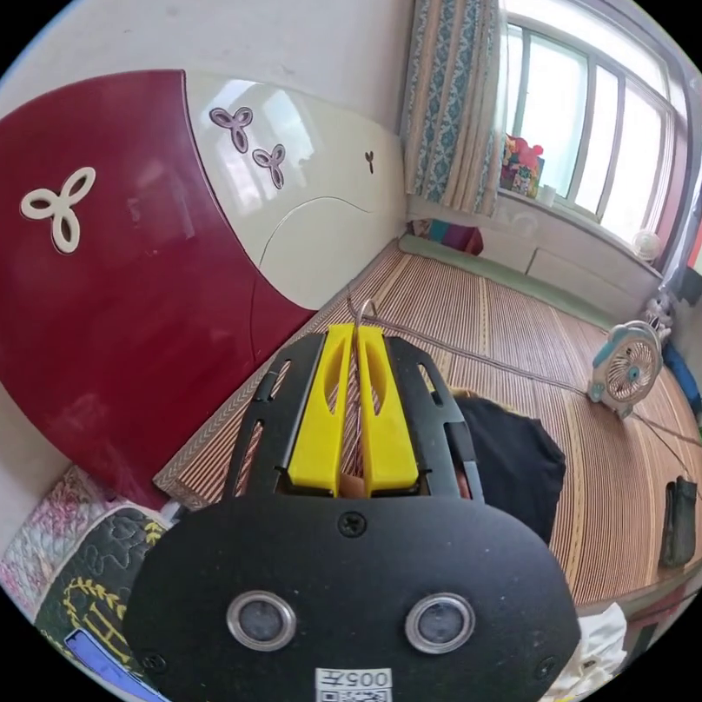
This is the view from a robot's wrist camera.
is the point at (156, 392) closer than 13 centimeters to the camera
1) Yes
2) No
2
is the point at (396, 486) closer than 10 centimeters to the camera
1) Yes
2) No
1
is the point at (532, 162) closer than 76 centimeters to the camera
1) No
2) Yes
1
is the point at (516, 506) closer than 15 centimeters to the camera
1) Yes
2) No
2
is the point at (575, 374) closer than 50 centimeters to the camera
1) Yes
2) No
2
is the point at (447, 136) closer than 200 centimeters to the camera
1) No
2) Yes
2
